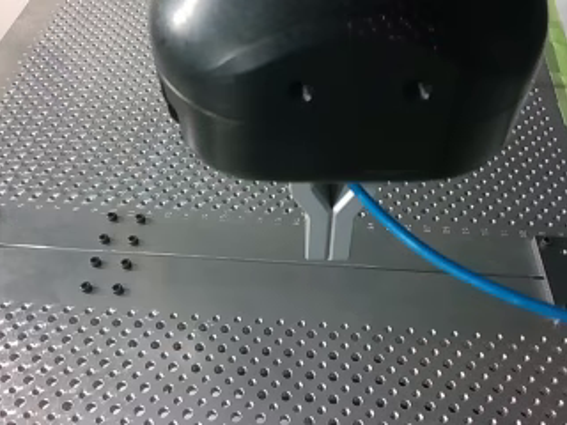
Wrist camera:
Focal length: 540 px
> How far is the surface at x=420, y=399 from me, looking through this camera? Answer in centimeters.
44.9 cm
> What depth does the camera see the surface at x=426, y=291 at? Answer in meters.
0.521 m
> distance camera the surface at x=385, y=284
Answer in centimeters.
52.5 cm
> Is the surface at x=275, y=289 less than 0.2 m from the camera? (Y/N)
N
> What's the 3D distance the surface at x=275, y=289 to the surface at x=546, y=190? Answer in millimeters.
334 mm
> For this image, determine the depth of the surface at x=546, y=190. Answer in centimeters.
61.1 cm
